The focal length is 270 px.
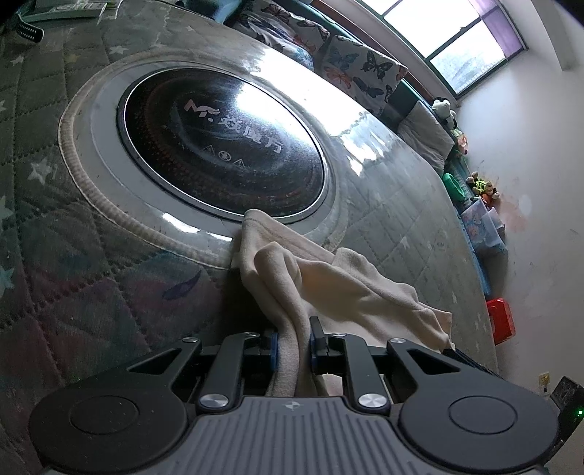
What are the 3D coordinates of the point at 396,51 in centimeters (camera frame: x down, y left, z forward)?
(-208.4, -104.9, 200.1)

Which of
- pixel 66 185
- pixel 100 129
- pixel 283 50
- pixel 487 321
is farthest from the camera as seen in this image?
pixel 283 50

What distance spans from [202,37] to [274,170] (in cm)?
29.7

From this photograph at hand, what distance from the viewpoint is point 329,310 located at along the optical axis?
0.186 m

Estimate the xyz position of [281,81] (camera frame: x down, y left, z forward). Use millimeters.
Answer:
(-283, 18, 369)

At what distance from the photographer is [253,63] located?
1.143 feet

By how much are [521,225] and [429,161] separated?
0.987 metres

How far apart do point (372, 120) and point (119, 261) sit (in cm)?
59.1

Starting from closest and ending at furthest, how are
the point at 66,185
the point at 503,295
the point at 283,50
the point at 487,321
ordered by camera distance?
the point at 66,185 → the point at 487,321 → the point at 283,50 → the point at 503,295

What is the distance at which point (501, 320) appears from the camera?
54.06 inches

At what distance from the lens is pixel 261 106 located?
29.8cm

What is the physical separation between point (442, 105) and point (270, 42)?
167.0 cm

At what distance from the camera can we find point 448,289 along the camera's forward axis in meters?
0.388

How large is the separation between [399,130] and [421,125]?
218 millimetres

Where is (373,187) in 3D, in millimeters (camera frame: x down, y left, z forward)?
(-100, -116, 371)

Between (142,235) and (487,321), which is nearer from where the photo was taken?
(142,235)

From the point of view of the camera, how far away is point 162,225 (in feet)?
0.535

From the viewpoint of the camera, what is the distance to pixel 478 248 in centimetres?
176.3

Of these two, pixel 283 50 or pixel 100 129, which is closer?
pixel 100 129

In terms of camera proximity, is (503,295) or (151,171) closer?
(151,171)

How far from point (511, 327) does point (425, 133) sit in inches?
66.58

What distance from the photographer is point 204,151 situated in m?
0.212

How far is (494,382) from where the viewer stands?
5.7cm
